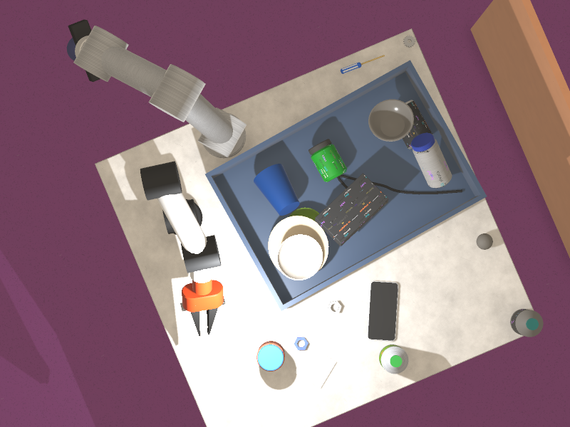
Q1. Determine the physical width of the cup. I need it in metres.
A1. About 0.08m.

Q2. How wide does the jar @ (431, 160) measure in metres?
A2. About 0.06m.

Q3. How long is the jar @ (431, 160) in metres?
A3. About 0.15m.

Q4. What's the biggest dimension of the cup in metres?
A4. About 0.13m.

